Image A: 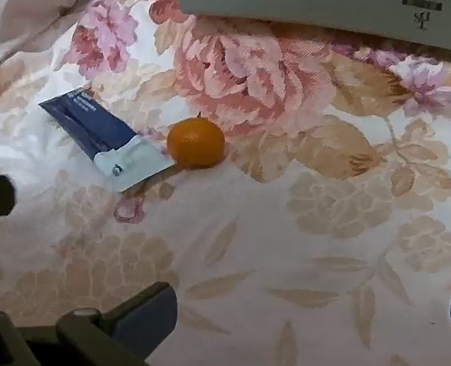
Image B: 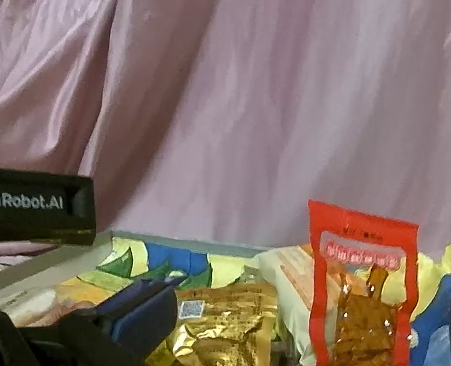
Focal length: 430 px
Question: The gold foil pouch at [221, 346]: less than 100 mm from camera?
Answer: no

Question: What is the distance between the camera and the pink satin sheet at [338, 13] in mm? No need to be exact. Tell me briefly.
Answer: Around 436 mm.

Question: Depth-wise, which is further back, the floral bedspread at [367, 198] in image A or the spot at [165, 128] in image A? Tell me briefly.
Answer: Probably the spot at [165, 128] in image A.

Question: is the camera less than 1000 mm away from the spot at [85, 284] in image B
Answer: yes

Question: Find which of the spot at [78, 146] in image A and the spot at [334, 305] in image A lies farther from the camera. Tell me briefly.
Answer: The farther one is the spot at [78, 146] in image A.

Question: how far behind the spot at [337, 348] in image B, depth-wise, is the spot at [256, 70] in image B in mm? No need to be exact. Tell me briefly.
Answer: 305 mm, approximately.

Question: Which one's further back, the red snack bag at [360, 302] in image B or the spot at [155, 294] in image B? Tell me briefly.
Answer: The red snack bag at [360, 302] in image B is the farther one.

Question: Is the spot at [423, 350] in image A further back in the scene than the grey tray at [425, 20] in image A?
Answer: no

